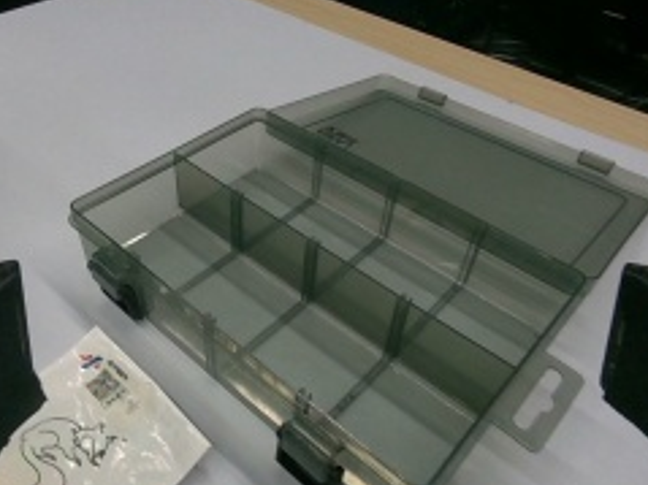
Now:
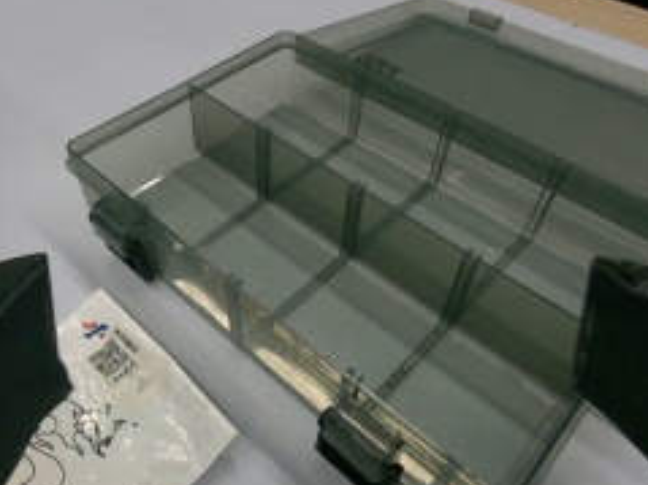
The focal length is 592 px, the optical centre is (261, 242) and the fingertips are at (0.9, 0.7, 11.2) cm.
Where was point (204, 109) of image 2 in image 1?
[187, 174]
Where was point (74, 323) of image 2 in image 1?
[73, 356]
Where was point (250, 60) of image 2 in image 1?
[227, 132]
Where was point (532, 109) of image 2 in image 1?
[469, 176]
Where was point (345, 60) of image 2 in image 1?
[307, 133]
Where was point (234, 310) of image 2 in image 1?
[210, 344]
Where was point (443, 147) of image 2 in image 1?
[389, 209]
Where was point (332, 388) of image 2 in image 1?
[288, 406]
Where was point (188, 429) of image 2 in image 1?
[170, 443]
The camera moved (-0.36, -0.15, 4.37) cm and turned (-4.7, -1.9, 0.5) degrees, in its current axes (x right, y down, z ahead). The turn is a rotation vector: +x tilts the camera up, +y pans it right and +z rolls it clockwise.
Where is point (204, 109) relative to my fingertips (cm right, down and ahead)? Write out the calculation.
In image 1: (187, 174)
Lens distortion: small
Corrected for the turn = (187, 174) rotated by (4.7, 1.9, -0.5) degrees = (205, 125)
Disparity in y = 125 - 109 = 16 px
Pixels from centre = 125 - 242 = -117 px
Depth = (focal length × move down - pixels from centre × move ahead) / disparity = (592 × (-0.15) - (-117) × 4.37) / 16 = (-88.8 - (-511.29)) / 16 = 422.49 / 16 = 26.4 cm
Right of the camera = (x - centre x) × depth / focal length = (204 - 261) × 26.4 / 592 = -2.5 cm
Down from the camera = (y - centre y) × depth / focal length = (109 - 242) × 26.4 / 592 = -5.9 cm
Offset = (right, down, depth) - fingertips = (-2.5, -5.9, 26.4) - (0.9, 0.7, 11.2) = (-3.4, -6.6, 15.2) cm
Between the fingers? no
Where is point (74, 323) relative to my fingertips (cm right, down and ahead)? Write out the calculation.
In image 1: (73, 356)
Lens distortion: small
Corrected for the turn = (73, 356) rotated by (4.7, 1.9, -0.5) degrees = (97, 307)
Disparity in x = 97 - 74 = 23 px
Pixels from centre = 97 - 261 = -164 px
Depth = (focal length × move right - pixels from centre × move ahead) / disparity = (592 × (-0.36) - (-164) × 4.37) / 23 = (-213.12 - (-716.68)) / 23 = 503.56 / 23 = 21.9 cm
Right of the camera = (x - centre x) × depth / focal length = (74 - 261) × 21.9 / 592 = -6.9 cm
Down from the camera = (y - centre y) × depth / focal length = (323 - 242) × 21.9 / 592 = 3.0 cm
Offset = (right, down, depth) - fingertips = (-6.9, 3.0, 21.9) - (0.9, 0.7, 11.2) = (-7.8, 2.3, 10.7) cm
Between the fingers? no
